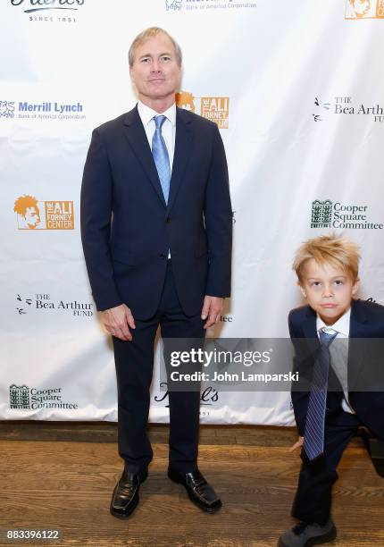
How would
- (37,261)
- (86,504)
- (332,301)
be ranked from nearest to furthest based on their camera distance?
(332,301) → (86,504) → (37,261)

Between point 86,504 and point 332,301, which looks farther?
point 86,504

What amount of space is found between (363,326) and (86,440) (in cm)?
147

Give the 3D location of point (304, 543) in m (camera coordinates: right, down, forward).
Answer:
(0.39, 0.93, 1.74)

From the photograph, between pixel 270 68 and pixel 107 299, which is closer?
pixel 107 299

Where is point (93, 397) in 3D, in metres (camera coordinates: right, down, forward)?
(-0.49, 0.62, 2.52)

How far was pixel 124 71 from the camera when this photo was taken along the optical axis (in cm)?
215

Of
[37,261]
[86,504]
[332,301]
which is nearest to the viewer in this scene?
[332,301]

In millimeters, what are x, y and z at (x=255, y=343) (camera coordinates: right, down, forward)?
(309, 340, 2451)

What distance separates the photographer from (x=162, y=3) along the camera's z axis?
6.85 ft

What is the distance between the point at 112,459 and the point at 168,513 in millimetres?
437

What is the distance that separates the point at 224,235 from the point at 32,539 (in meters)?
1.27

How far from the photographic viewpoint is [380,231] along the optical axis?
7.54ft

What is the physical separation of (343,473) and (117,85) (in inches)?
75.4

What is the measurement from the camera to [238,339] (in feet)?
8.04

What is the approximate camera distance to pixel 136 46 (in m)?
1.74

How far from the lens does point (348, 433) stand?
1.73 metres

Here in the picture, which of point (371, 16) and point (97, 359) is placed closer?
point (371, 16)

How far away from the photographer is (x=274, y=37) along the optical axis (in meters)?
2.11

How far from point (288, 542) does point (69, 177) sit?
1.69 m

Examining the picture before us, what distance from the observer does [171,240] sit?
175cm

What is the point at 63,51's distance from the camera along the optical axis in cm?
214

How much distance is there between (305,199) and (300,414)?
0.97m
